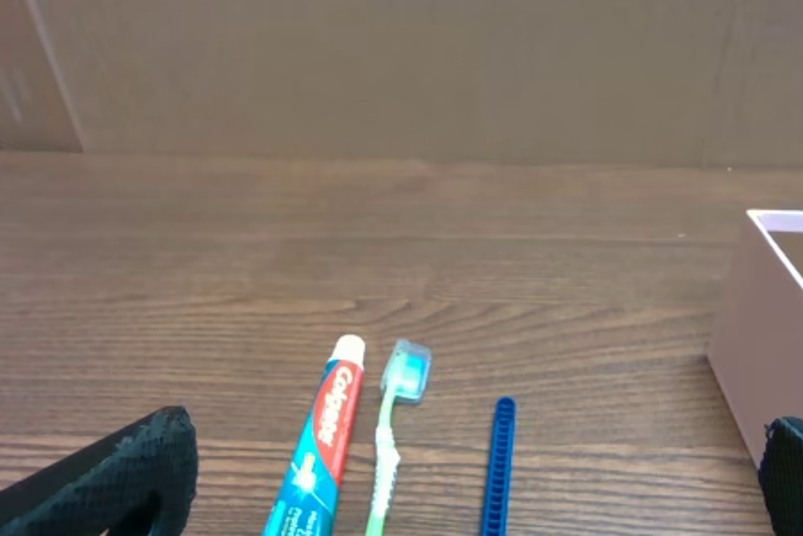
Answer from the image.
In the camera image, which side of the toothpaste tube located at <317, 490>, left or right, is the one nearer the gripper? right
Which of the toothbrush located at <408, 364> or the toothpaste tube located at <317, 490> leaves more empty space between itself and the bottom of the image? the toothbrush
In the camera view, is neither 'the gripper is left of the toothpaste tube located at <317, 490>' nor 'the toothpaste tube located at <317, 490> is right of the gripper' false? no
